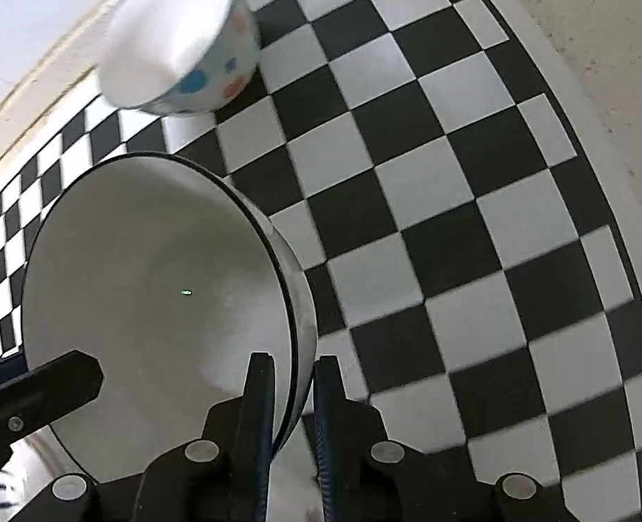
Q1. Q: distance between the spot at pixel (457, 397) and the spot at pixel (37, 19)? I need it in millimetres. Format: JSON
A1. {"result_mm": 449}

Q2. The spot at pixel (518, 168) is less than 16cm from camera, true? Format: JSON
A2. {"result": false}

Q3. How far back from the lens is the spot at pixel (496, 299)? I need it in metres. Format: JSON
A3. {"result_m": 0.206}

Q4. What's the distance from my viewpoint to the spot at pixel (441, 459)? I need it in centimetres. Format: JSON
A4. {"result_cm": 20.7}

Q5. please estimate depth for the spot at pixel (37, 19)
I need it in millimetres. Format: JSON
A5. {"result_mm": 289}

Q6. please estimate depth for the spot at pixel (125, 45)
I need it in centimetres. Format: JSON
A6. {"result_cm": 26.2}

